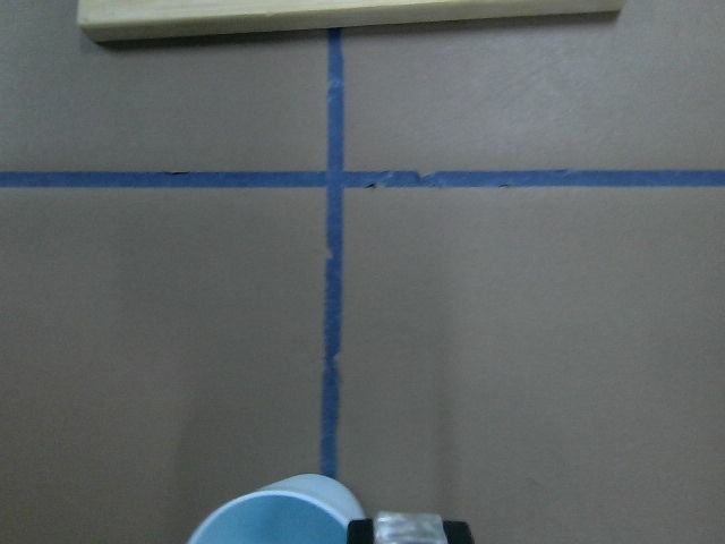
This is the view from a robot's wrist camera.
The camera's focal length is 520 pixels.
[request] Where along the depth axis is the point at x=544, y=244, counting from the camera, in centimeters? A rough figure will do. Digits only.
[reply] 29
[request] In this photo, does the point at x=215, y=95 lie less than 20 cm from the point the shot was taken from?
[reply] No
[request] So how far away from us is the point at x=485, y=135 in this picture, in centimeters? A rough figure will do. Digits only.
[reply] 31
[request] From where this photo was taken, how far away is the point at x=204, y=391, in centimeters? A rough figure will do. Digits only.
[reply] 29
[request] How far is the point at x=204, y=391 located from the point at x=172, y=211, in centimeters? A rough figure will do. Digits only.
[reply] 11
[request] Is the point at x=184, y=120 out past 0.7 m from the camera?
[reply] No
